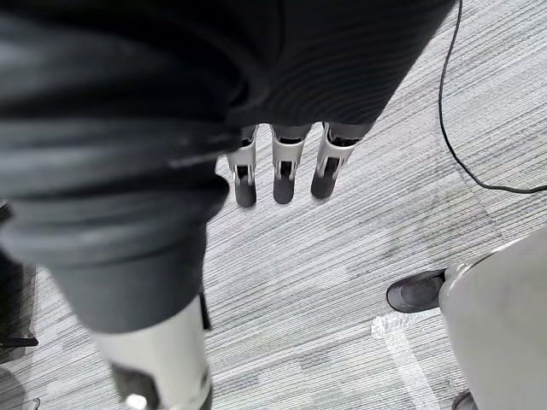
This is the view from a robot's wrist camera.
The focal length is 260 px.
Q1. Give the range difference of the spot at (78, 367) relative to the spot at (517, 172). Answer in centimeters.
A1. approximately 40.8cm

Q2. Tell me the distance from the viewpoint to the spot at (219, 251). Answer in centimeters.
A2. approximately 70.7cm

Q3. If I'm looking through this camera, how far away is the spot at (492, 119) (centimeters)?
A3. approximately 50.0cm

Q4. Can you tell me which is farther away, the spot at (391, 313) or the spot at (115, 49)?
A4. the spot at (391, 313)

